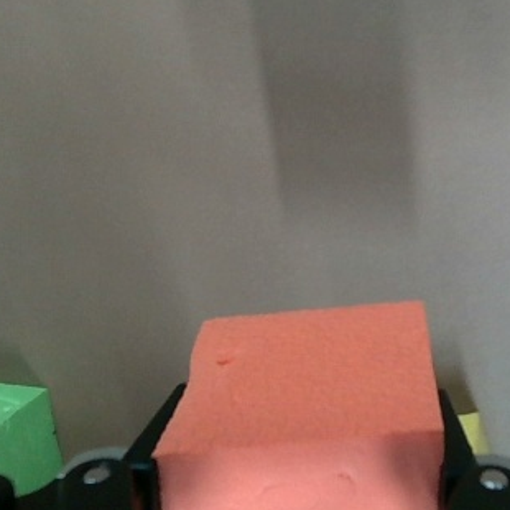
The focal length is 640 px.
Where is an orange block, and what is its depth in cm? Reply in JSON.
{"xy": [298, 454], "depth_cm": 12.2}
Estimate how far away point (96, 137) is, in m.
0.318
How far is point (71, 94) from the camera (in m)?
0.315
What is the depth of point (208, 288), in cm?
32.7
